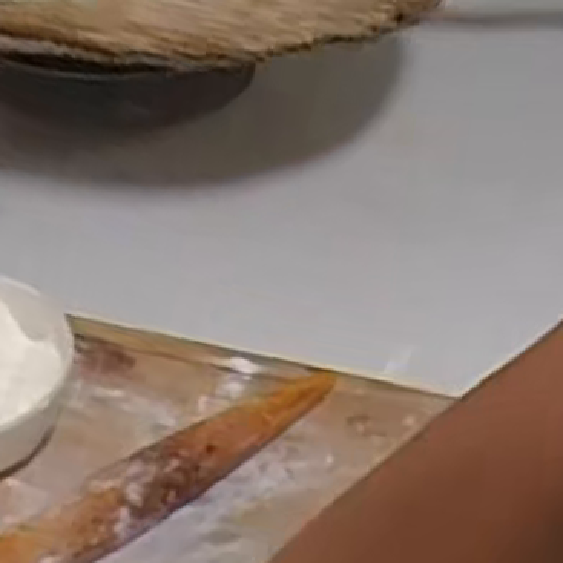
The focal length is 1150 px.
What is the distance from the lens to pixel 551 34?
37.85 inches

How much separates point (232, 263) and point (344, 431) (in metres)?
0.226

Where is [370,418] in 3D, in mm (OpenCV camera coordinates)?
(42, 66, 558)

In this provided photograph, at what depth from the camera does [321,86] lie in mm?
970

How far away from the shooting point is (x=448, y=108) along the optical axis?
3.376 feet

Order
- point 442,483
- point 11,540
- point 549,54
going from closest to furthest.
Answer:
point 442,483, point 11,540, point 549,54

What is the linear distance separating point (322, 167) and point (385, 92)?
0.257 metres

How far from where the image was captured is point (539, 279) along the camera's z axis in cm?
78.8

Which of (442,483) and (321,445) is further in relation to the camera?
(321,445)

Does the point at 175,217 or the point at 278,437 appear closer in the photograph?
the point at 278,437

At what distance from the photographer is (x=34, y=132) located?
895mm

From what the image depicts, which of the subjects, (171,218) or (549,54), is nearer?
(171,218)

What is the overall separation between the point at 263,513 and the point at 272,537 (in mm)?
14

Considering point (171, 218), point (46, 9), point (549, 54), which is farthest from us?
point (549, 54)

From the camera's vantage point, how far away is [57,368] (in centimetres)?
50.1

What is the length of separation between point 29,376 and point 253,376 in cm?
11.5

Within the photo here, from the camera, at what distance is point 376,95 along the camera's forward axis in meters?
0.996

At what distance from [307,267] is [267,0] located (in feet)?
0.649

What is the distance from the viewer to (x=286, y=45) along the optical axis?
612 mm

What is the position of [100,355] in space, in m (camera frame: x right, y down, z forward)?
(-0.092, 0.037, 0.577)

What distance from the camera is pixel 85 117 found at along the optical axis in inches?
34.58

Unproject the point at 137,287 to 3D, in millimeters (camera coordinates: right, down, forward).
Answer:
(-97, 4, 763)

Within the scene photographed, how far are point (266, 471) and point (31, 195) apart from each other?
0.294 meters
